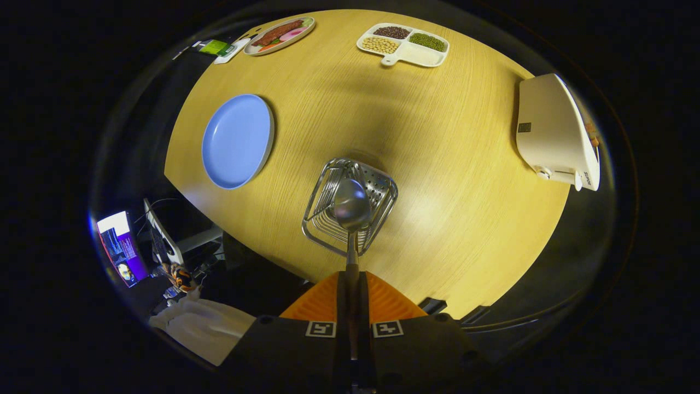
Prompt: For this image, is the camera closer to the round wooden bench at 437,164 or not, when compared with the spoon at 351,207? Reply YES or NO.
Response: NO.

Prompt: how about the surface at 380,141, is it farther than 10 centimetres from the camera
Reply YES or NO.
Response: YES.

Prompt: Guess how far the blue plate at 237,141 is from the lens. A rough figure will do. Don't use digits.
Response: Twenty-eight centimetres.

Prompt: is the surface at 430,232 nearer to camera compared to the surface at 392,311
Reply YES or NO.
Response: NO.

Prompt: The surface at 427,126 or the surface at 439,278: which one is farther away from the camera?
Response: The surface at 439,278.

Prompt: Measure the straight-line distance from the round wooden bench at 437,164 to the blue plate at 237,141. A rough figure will do. Don't use digits.
Response: Thirty-six centimetres.

Prompt: For the log: distance between the surface at 380,141 and the spoon at 351,207? A rough figure will do. Don't use digits.
Response: Fourteen centimetres.

